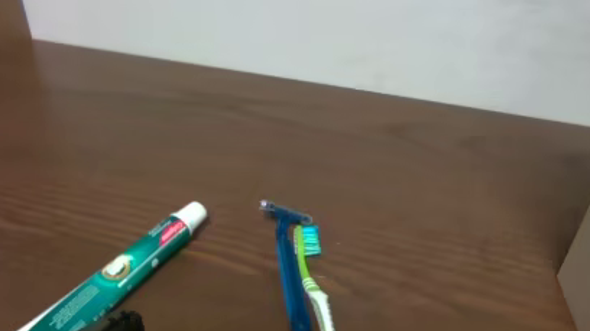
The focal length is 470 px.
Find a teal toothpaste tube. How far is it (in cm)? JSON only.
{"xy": [97, 295], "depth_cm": 28.2}
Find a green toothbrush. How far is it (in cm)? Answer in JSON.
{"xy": [305, 231], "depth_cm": 35.8}
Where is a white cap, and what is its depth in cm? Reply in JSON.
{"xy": [193, 213], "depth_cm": 34.7}
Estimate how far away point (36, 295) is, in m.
0.296
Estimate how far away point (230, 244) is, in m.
0.353
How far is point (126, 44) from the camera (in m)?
0.639
